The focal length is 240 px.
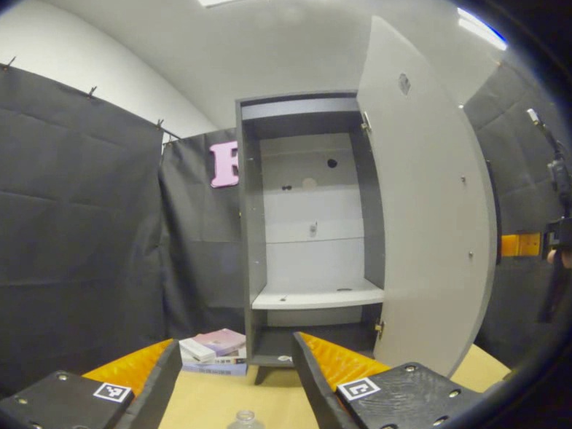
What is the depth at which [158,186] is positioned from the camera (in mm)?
1275

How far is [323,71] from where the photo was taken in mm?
2194

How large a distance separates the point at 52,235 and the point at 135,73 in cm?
203.2

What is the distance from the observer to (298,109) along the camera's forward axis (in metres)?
0.66

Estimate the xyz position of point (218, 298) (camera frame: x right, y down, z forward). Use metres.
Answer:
(-0.333, 0.505, 1.113)

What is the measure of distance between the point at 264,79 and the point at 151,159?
6.111ft

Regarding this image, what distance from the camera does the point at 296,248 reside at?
0.86 metres

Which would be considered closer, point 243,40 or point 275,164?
point 275,164

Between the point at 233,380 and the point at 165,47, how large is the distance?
2.92 meters

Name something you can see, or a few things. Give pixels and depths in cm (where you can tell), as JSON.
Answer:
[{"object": "light wooden bench", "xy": [208, 416]}, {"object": "white wall", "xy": [71, 60]}, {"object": "pale ceiling", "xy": [275, 45], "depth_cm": 175.7}]

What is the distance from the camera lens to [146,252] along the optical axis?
1.06 metres

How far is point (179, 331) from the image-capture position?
106.3cm

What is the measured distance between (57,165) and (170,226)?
2.440 ft

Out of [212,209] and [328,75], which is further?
[328,75]

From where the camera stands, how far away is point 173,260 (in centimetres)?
115.3

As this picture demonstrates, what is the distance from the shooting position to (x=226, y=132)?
1.40 m

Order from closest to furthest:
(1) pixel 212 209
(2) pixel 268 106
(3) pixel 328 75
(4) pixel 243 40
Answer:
(2) pixel 268 106 < (1) pixel 212 209 < (4) pixel 243 40 < (3) pixel 328 75

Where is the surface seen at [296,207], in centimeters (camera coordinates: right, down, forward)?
(4.2, -2.8, 88.2)
